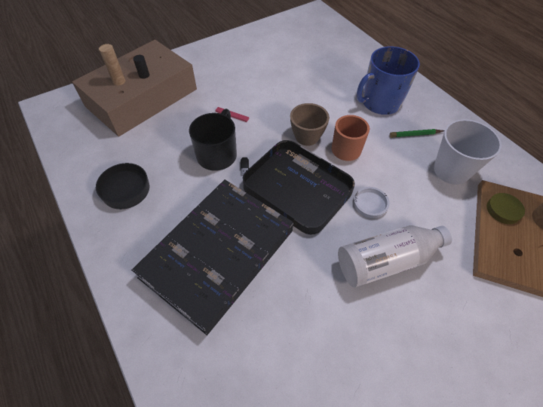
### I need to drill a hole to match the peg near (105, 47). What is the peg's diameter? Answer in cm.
2.3 cm

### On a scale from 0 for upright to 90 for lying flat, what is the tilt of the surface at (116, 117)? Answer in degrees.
0°

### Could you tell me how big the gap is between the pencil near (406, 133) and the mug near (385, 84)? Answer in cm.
5.4 cm

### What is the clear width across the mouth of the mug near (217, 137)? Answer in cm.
7.1 cm

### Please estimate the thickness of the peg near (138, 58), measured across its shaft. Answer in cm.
2.0 cm

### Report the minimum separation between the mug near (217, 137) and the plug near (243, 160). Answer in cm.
1.0 cm

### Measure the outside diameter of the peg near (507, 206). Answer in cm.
5.2 cm

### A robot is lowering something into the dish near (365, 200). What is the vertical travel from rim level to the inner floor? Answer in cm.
0.8 cm

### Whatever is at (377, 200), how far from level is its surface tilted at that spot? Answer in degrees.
0°

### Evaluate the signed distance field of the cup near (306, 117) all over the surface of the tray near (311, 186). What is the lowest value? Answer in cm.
1.2 cm

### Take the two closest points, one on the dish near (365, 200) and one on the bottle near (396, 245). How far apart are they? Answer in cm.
4.5 cm

